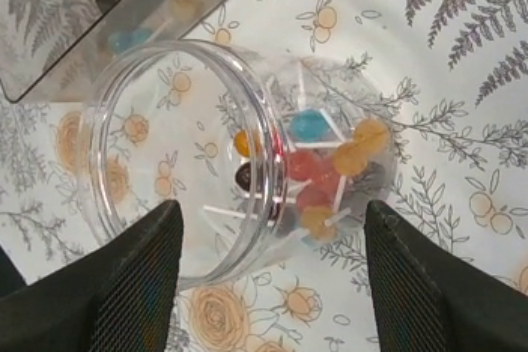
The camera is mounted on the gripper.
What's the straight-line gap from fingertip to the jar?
Around 3.1 centimeters.

